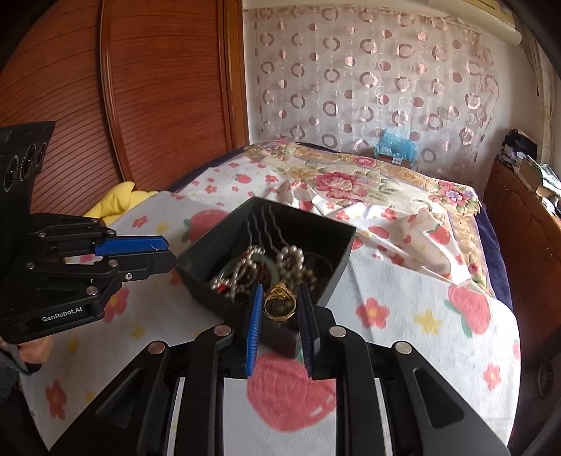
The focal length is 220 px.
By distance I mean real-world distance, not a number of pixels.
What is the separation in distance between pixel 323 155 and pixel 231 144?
588 mm

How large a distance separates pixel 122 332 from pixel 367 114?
2.049m

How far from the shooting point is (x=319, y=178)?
3.403 ft

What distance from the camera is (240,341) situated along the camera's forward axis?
75 millimetres

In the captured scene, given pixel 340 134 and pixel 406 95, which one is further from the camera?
pixel 340 134

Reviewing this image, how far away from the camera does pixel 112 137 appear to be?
593 millimetres

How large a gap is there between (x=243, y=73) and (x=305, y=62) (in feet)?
2.205

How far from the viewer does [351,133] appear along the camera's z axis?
1.735 m

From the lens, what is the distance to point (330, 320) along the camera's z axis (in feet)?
0.290

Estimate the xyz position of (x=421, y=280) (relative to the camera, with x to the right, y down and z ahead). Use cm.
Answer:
(17.1, 5.3, 21.6)

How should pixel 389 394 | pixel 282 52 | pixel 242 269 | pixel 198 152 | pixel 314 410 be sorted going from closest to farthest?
pixel 389 394
pixel 314 410
pixel 242 269
pixel 198 152
pixel 282 52

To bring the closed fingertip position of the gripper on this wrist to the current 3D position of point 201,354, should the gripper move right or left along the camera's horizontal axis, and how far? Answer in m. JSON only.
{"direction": "left", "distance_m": 0.028}

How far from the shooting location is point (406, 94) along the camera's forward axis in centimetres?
128.2

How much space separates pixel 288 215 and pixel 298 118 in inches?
78.47

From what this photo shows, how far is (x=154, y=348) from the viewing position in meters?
0.063

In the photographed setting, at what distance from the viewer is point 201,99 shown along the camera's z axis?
0.932m

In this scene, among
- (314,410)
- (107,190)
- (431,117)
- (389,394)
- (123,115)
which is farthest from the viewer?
(431,117)

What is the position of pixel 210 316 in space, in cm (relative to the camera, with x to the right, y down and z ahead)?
(-7.0, 8.0, 19.9)

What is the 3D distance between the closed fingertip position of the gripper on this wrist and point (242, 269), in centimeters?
9.4

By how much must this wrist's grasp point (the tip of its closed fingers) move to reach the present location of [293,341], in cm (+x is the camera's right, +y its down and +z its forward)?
(0.8, 3.5, 0.6)

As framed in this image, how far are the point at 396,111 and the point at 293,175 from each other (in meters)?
1.258

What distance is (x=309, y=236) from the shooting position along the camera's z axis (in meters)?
0.231

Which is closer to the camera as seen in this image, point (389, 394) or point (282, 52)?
point (389, 394)

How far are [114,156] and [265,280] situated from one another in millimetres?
892

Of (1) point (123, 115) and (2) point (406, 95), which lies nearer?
(1) point (123, 115)

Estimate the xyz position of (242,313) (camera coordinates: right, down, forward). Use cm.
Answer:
(-1.7, 3.5, 9.2)

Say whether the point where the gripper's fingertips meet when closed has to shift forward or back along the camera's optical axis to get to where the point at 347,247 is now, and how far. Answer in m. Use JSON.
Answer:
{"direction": "forward", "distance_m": 0.054}
